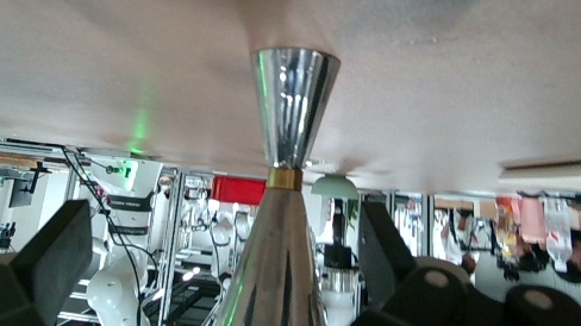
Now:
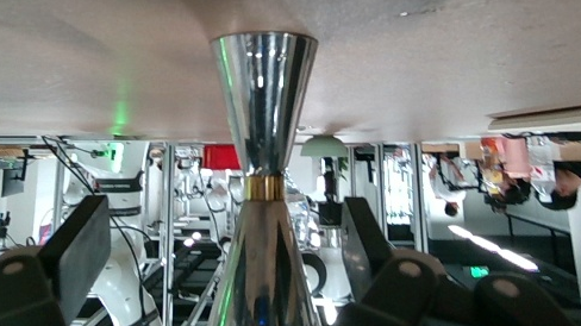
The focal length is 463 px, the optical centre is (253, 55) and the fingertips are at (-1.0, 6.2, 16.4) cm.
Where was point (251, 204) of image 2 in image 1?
[273, 191]
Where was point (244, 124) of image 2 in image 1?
[273, 123]
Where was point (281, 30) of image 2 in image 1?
[311, 48]
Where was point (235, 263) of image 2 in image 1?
[249, 255]
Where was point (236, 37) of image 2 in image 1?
[273, 51]
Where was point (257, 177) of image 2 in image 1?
[280, 170]
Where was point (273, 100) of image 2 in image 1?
[299, 105]
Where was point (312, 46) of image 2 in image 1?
[335, 65]
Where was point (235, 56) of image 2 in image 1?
[270, 66]
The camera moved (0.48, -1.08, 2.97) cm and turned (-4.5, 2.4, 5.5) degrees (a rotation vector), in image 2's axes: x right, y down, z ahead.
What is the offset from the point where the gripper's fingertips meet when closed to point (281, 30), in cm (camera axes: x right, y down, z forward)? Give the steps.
Same point in image 1: (311, 48)
Lens distortion: small
Without the rotation = (311, 48) rotated by (4.5, -2.4, -5.5) degrees = (289, 7)
Disparity in y = 7 - 30 = -23 px
Pixels from centre = 7 - 55 = -48 px
Depth = (focal length × move down - pixels from centre × move ahead) / disparity = (463 × (-1.08) - (-48) × 2.97) / (-23) = (-500.04 - (-142.56)) / (-23) = -357.48 / (-23) = 15.5 cm
Right of the camera = (x - centre x) × depth / focal length = (281 - 253) × 15.5 / 463 = 0.9 cm
Down from the camera = (y - centre y) × depth / focal length = (30 - 55) × 15.5 / 463 = -0.8 cm
Offset = (right, down, depth) - fingertips = (0.9, -0.8, 15.5) - (-1.0, 6.2, 16.4) = (1.9, -7.0, -0.9) cm
Between the fingers? no
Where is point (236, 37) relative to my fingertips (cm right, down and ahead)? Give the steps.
Same point in image 1: (273, 51)
Lens distortion: small
Without the rotation = (273, 51) rotated by (4.5, -2.4, -5.5) degrees = (251, 14)
Disparity in y = 14 - 37 = -23 px
Pixels from centre = 14 - 55 = -41 px
Depth = (focal length × move down - pixels from centre × move ahead) / disparity = (463 × (-1.08) - (-41) × 2.97) / (-23) = (-500.04 - (-121.77)) / (-23) = -378.27 / (-23) = 16.4 cm
Right of the camera = (x - centre x) × depth / focal length = (236 - 253) × 16.4 / 463 = -0.6 cm
Down from the camera = (y - centre y) × depth / focal length = (37 - 55) × 16.4 / 463 = -0.6 cm
Offset = (right, down, depth) - fingertips = (-0.6, -0.6, 16.4) - (-1.0, 6.2, 16.4) = (0.4, -6.8, 0.0) cm
Between the fingers? no
